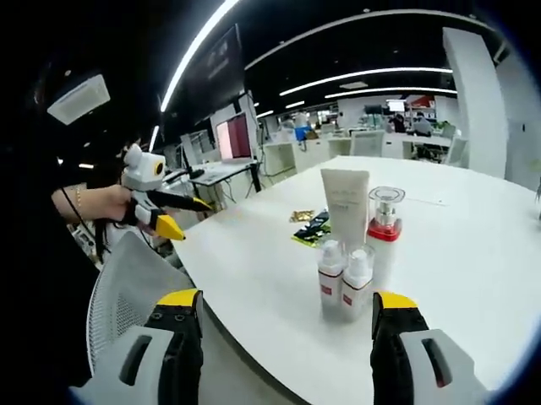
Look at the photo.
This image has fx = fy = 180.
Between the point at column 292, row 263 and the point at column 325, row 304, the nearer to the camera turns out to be the point at column 325, row 304.
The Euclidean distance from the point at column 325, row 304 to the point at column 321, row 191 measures 19.4 inches.
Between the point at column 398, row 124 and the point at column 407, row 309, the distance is 161.1 inches.
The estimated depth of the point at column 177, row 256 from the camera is 18.7 inches.
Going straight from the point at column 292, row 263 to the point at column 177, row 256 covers 14.7 inches.
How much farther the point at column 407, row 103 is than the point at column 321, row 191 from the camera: 113.5 inches.
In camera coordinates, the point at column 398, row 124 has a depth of 111.5 inches.
